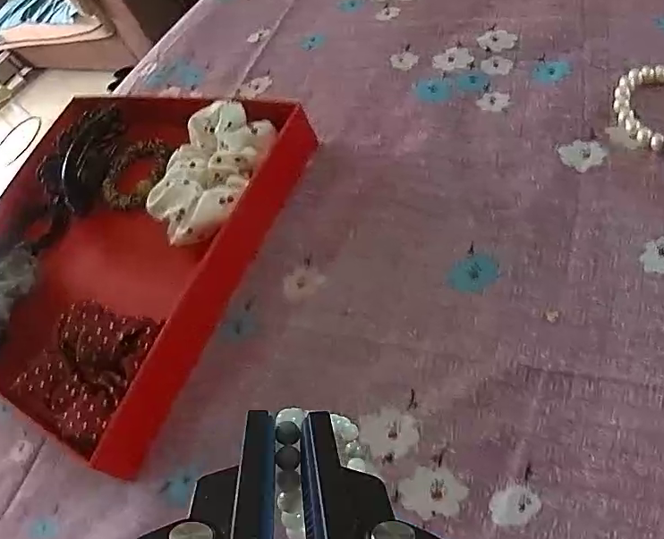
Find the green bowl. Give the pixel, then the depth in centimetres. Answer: no green bowl visible
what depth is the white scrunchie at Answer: 32.0 cm
